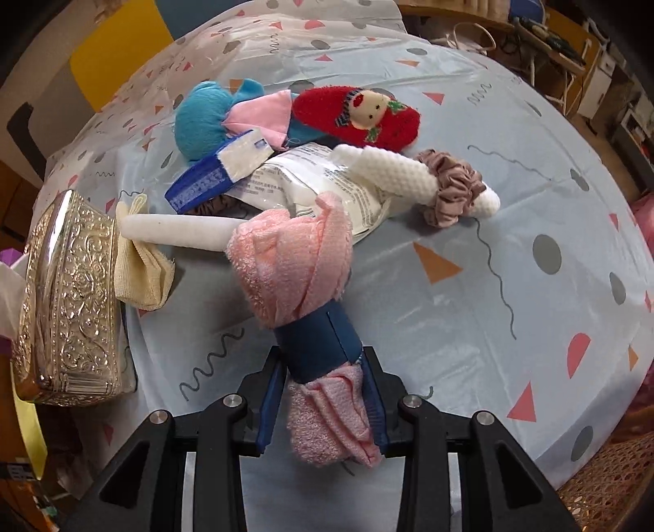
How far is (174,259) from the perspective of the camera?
18.2 centimetres

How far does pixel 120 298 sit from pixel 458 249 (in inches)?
9.33

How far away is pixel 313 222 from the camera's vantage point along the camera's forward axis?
101 mm

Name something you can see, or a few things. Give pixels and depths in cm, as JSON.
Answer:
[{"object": "patterned tablecloth", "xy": [511, 254], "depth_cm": 13.7}, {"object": "blue tissue pack", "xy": [221, 172], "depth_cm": 12.8}, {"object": "white packet", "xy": [311, 180], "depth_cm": 13.6}, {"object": "cream cloth", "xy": [141, 266], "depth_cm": 15.9}, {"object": "red doll pouch", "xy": [368, 117], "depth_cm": 15.1}, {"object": "white knit roll", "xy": [393, 174], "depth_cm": 12.2}]

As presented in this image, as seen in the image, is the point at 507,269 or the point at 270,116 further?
the point at 270,116

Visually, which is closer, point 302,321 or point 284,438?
point 302,321

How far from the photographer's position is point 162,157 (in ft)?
0.755

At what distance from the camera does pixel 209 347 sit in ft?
0.510

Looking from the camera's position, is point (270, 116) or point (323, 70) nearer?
point (270, 116)

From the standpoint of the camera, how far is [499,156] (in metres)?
0.159

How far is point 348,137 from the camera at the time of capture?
166mm

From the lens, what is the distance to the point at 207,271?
17.3 cm

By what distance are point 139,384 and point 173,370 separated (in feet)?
0.154

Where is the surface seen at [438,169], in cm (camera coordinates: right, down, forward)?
(6.3, -6.2, 11.4)

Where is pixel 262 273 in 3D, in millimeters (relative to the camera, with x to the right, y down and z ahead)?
(-23, -5, 97)

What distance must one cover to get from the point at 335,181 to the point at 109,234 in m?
0.210

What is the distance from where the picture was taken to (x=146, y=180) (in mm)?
222

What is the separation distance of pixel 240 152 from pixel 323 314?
11.3 centimetres
